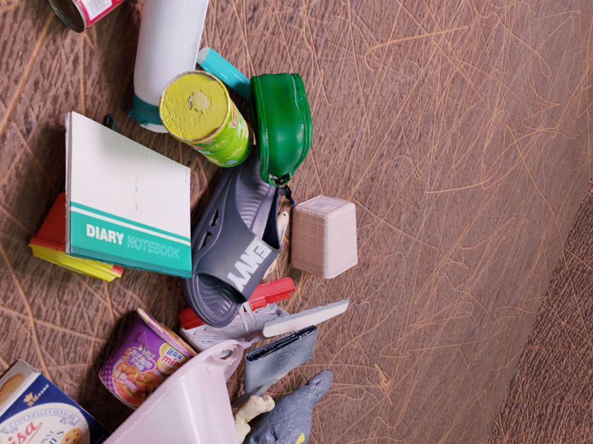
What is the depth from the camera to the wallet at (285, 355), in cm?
84.7
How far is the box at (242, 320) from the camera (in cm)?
87.1
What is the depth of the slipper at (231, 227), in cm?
76.9
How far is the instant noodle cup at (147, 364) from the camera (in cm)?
74.6
